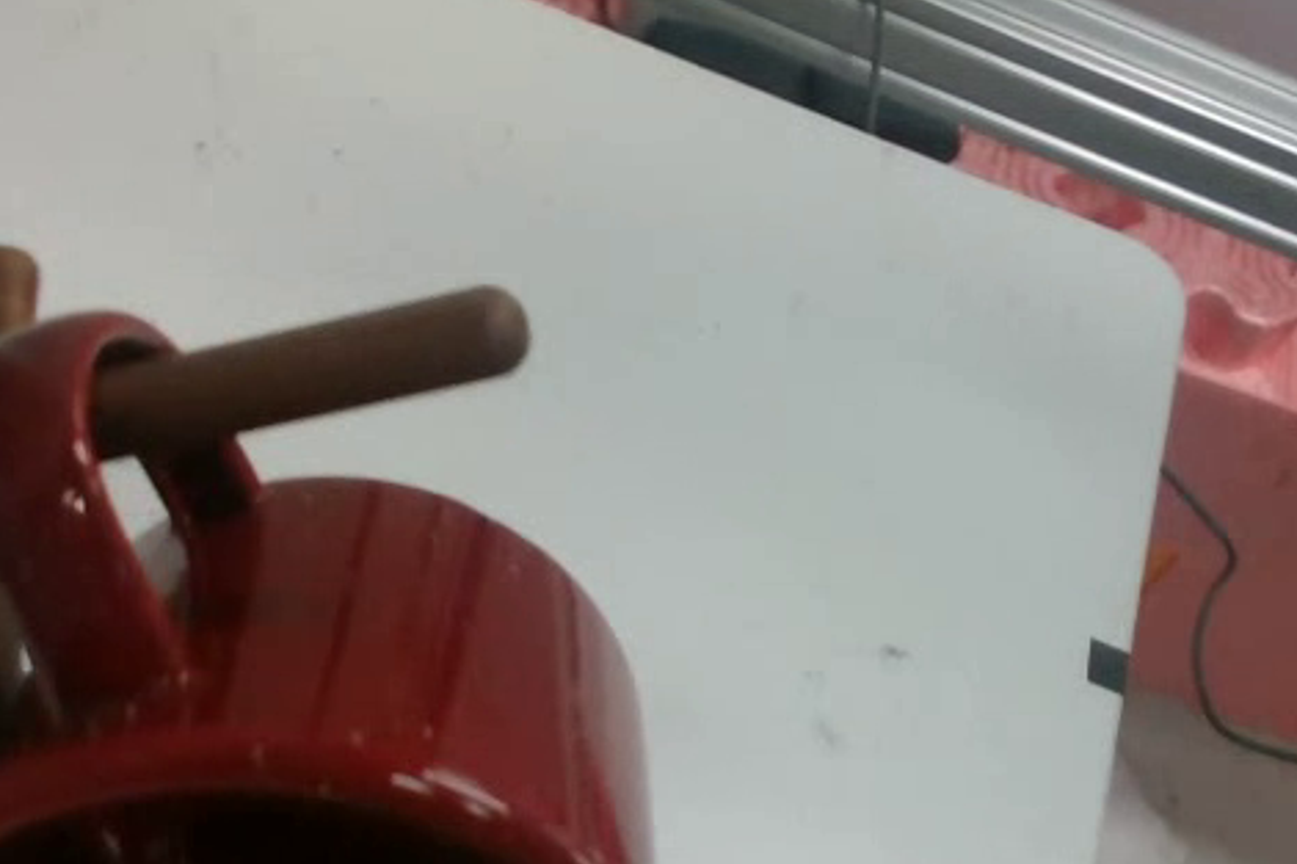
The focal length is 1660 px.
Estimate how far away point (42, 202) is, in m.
0.555
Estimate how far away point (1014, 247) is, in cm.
65.3
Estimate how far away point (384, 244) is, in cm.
58.0
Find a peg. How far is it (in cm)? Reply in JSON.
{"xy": [315, 376], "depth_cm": 16.6}
